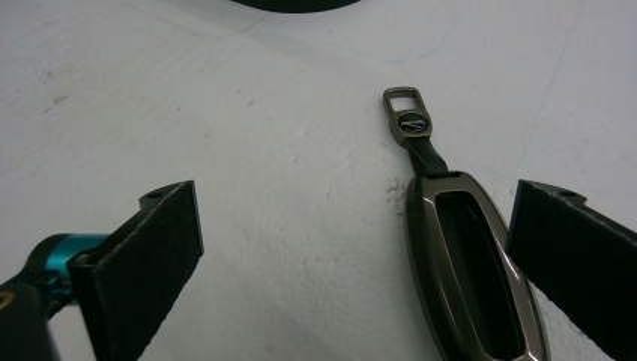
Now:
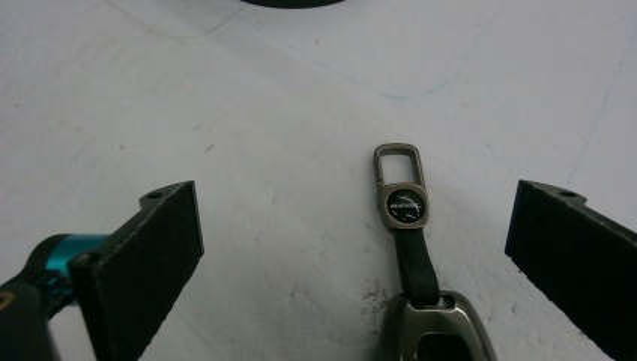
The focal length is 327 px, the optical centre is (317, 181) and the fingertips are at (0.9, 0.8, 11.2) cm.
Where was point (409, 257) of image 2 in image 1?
[420, 152]
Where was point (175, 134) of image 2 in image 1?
[221, 97]
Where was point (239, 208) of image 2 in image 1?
[279, 139]
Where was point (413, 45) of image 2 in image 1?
[406, 29]
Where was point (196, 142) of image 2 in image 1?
[239, 100]
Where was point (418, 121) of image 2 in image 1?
[415, 75]
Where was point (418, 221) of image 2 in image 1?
[425, 131]
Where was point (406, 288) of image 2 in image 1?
[421, 173]
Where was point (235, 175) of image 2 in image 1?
[272, 119]
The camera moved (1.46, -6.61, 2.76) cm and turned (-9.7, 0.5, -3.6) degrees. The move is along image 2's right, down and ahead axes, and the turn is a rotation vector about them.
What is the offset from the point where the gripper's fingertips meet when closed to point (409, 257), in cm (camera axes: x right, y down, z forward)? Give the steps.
Match in image 1: (420, 152)
Lens distortion: small
With the camera's turn undone = (420, 152) rotated by (9.7, -0.5, 3.6) degrees = (423, 102)
Disparity in y = 102 - 257 = -155 px
Pixels from centre = 102 - 181 = -79 px
Depth = (focal length * move down - pixels from centre * move ahead) / disparity = (327 * (-6.61) - (-79) * 2.76) / (-155) = (-2161.47 - (-218.04)) / (-155) = -1943.43 / (-155) = 12.5 cm
Right of the camera = (x - centre x) * depth / focal length = (409 - 317) * 12.5 / 327 = 3.5 cm
Down from the camera = (y - centre y) * depth / focal length = (257 - 181) * 12.5 / 327 = 2.9 cm
Offset = (right, down, depth) - fingertips = (3.5, 2.9, 12.5) - (0.9, 0.8, 11.2) = (2.6, 2.1, 1.3) cm
Between the fingers? no
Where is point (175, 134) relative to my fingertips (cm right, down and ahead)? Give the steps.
Match in image 1: (221, 97)
Lens distortion: small
With the camera's turn undone = (221, 97) rotated by (9.7, -0.5, 3.6) degrees = (219, 28)
Disparity in y = 28 - 134 = -106 px
Pixels from centre = 28 - 181 = -153 px
Depth = (focal length * move down - pixels from centre * move ahead) / disparity = (327 * (-6.61) - (-153) * 2.76) / (-106) = (-2161.47 - (-422.28)) / (-106) = -1739.19 / (-106) = 16.4 cm
Right of the camera = (x - centre x) * depth / focal length = (175 - 317) * 16.4 / 327 = -7.1 cm
Down from the camera = (y - centre y) * depth / focal length = (134 - 181) * 16.4 / 327 = -2.4 cm
Offset = (right, down, depth) - fingertips = (-7.1, -2.4, 16.4) - (0.9, 0.8, 11.2) = (-8.0, -3.2, 5.2) cm
Between the fingers? no
